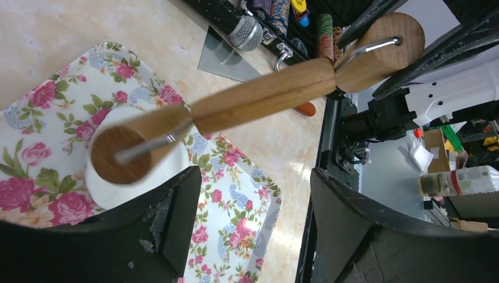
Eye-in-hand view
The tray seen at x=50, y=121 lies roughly 0.20m from the fingertips.
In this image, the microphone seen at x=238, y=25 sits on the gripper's left.
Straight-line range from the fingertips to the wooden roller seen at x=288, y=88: 0.05m.
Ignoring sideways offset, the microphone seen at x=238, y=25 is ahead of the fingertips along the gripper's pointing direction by 0.29m.
